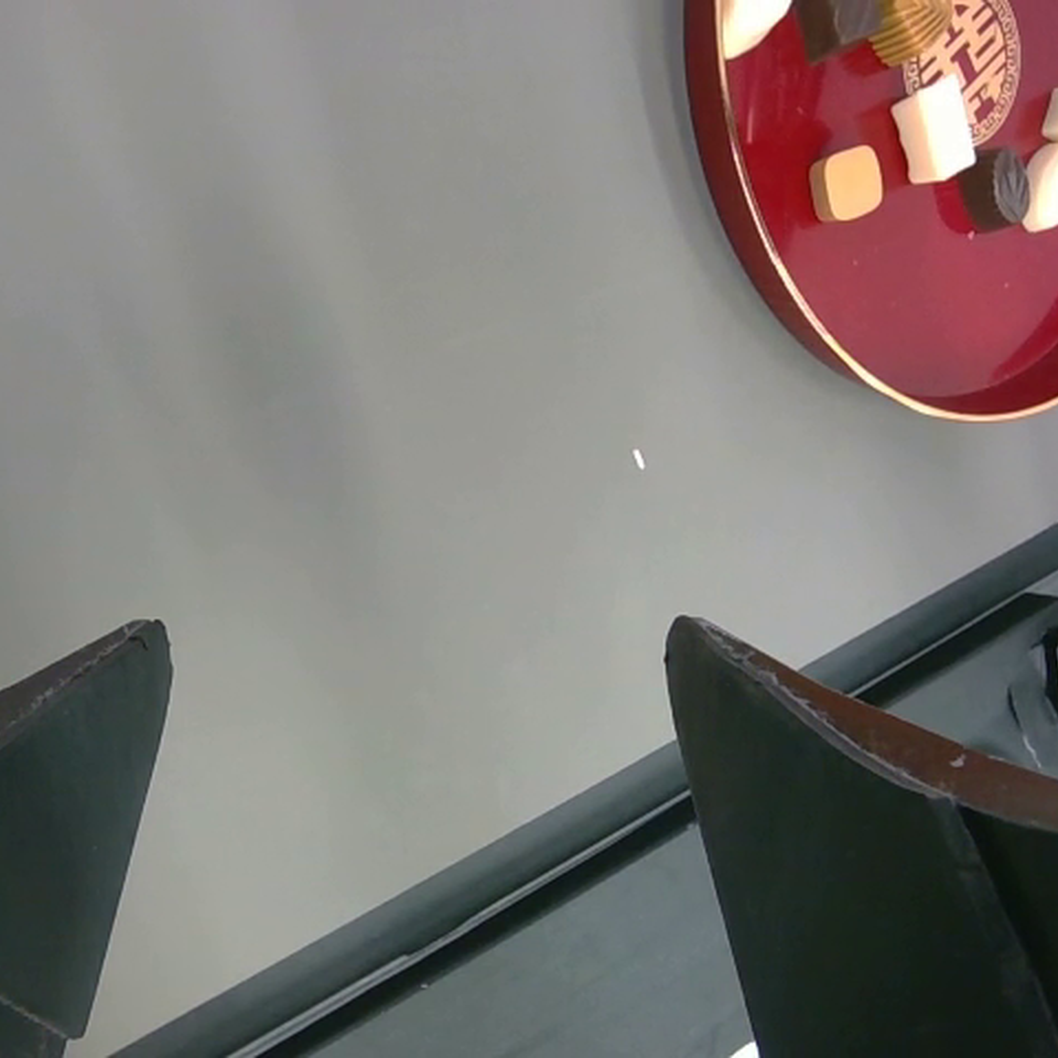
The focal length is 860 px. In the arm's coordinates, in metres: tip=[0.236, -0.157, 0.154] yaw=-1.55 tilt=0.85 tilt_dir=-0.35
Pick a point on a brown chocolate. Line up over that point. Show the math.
Brown chocolate: at (995, 186)
Where the gripper would land: (256, 553)
Offset right in the picture ≈ 0.311 m
Offset up in the picture ≈ 0.142 m
Picture right, in the arm's axes = (cos(yaw), sin(yaw)) = (cos(-1.55), sin(-1.55)) = (0.021, -1.000)
Picture up, in the arm's axes = (-sin(yaw), cos(yaw)) = (1.000, 0.021)
Move = offset right × picture right + offset up × picture up = 0.311 × (0.021, -1.000) + 0.142 × (1.000, 0.021) = (0.149, -0.308) m
Goal = tip + move = (0.236, -0.157) + (0.149, -0.308) = (0.385, -0.465) m
Length of the move = √(0.149² + (-0.308)²) = 0.342 m
Already lined up (within 0.02 m)? 0.342 ≥ 0.02, so no
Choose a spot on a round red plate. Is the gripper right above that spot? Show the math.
Round red plate: at (964, 325)
Where the gripper would land: (256, 553)
Offset right in the picture ≈ 0.320 m
Offset up in the picture ≈ 0.086 m
Picture right, in the arm's axes = (cos(yaw), sin(yaw)) = (cos(-1.55), sin(-1.55)) = (0.021, -1.000)
Picture up, in the arm's axes = (-sin(yaw), cos(yaw)) = (1.000, 0.021)
Move = offset right × picture right + offset up × picture up = 0.320 × (0.021, -1.000) + 0.086 × (1.000, 0.021) = (0.093, -0.318) m
Goal = tip + move = (0.236, -0.157) + (0.093, -0.318) = (0.329, -0.475) m
Length of the move = √(0.093² + (-0.318)²) = 0.331 m
Lined up (within 0.02 m)? 0.331 ≥ 0.02, so no
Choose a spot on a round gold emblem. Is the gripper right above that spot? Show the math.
Round gold emblem: at (979, 49)
Where the gripper would land: (256, 553)
Offset right in the picture ≈ 0.312 m
Offset up in the picture ≈ 0.201 m
Picture right, in the arm's axes = (cos(yaw), sin(yaw)) = (cos(-1.55), sin(-1.55)) = (0.021, -1.000)
Picture up, in the arm's axes = (-sin(yaw), cos(yaw)) = (1.000, 0.021)
Move = offset right × picture right + offset up × picture up = 0.312 × (0.021, -1.000) + 0.201 × (1.000, 0.021) = (0.208, -0.308) m
Goal = tip + move = (0.236, -0.157) + (0.208, -0.308) = (0.444, -0.465) m
Length of the move = √(0.208² + (-0.308)²) = 0.372 m
Lined up (within 0.02 m)? 0.372 ≥ 0.02, so no
